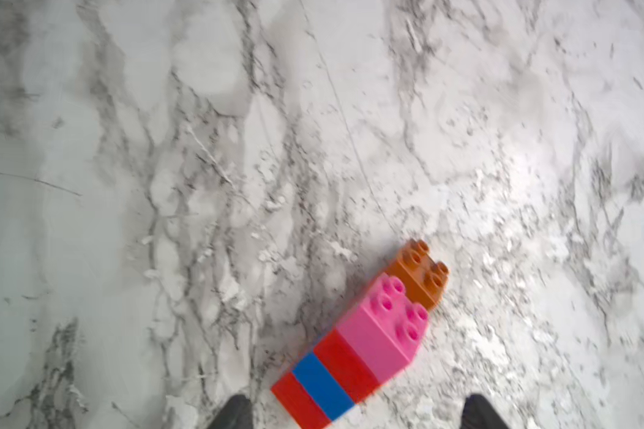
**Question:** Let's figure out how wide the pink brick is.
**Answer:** About 0.034m.

